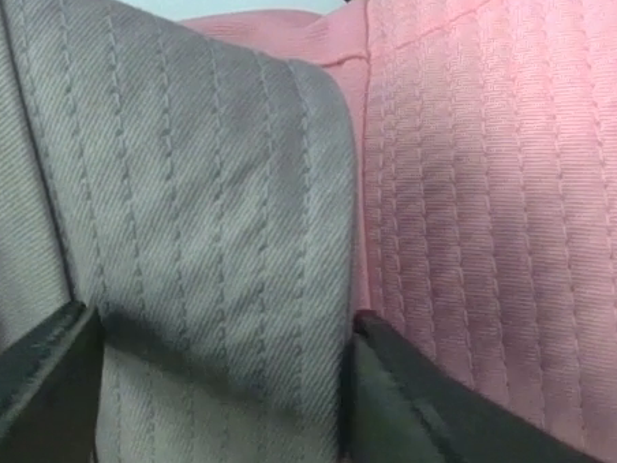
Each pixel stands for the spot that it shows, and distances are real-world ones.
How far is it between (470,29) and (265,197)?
0.065 m

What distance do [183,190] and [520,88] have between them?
0.222 ft

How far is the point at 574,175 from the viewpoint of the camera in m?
0.154

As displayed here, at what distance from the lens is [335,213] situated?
0.431ft

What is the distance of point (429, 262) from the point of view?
6.32 inches

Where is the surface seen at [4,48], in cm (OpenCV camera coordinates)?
(-4.6, -2.8, 12.9)

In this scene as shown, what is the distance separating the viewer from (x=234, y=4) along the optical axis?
480mm

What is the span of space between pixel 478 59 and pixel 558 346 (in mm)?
55

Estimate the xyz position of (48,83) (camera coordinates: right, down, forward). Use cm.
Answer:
(-3.9, -2.2, 13.0)

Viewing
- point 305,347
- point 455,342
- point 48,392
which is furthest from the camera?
point 455,342

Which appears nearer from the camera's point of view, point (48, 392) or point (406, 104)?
point (48, 392)

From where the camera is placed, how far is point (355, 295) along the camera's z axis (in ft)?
0.442

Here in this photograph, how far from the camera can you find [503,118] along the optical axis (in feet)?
0.531

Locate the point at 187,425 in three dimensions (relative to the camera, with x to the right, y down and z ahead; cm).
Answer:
(-1.9, 3.1, 13.9)

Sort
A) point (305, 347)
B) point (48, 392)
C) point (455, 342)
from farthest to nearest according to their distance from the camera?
point (455, 342), point (305, 347), point (48, 392)

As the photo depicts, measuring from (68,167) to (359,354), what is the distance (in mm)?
51

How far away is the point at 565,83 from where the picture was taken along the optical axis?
0.158 meters

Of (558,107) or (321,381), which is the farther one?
(558,107)

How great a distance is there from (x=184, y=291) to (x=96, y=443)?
3.1 centimetres

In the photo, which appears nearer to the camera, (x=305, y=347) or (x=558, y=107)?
(x=305, y=347)

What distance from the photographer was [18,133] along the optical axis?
129 millimetres

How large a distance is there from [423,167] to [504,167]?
0.014m

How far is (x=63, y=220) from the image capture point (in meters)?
0.132
